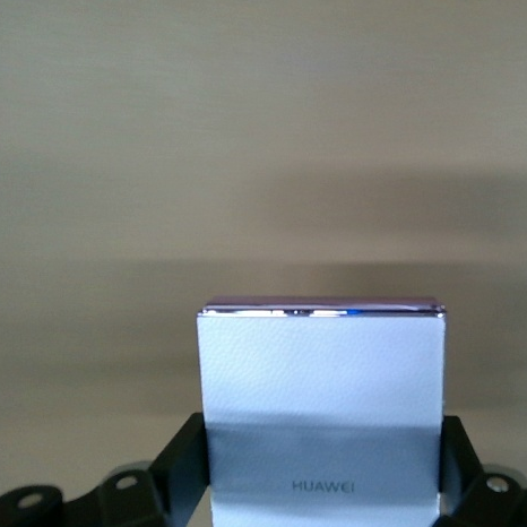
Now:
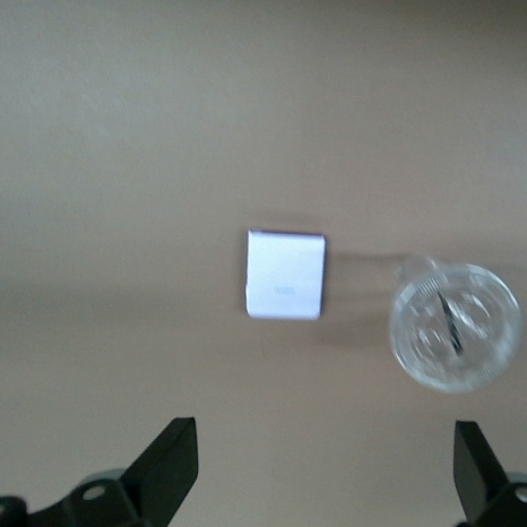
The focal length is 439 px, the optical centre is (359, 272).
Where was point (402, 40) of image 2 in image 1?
out of view
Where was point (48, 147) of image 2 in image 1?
[87, 113]
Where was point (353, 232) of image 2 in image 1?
out of view
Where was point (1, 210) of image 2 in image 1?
[12, 244]
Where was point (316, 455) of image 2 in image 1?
out of view
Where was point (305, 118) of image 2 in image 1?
out of view
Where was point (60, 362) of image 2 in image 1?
hidden
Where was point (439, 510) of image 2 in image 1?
out of view
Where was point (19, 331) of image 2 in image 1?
[67, 448]
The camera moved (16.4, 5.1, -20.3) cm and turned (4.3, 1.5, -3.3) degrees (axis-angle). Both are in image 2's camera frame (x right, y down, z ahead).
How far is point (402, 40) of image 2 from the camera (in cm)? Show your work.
Match in image 1: out of view, so can't triangulate
Depth by eye ≈ 41.4 cm
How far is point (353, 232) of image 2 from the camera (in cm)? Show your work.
Match in image 1: out of view, so can't triangulate
Depth by eye ≈ 45.1 cm
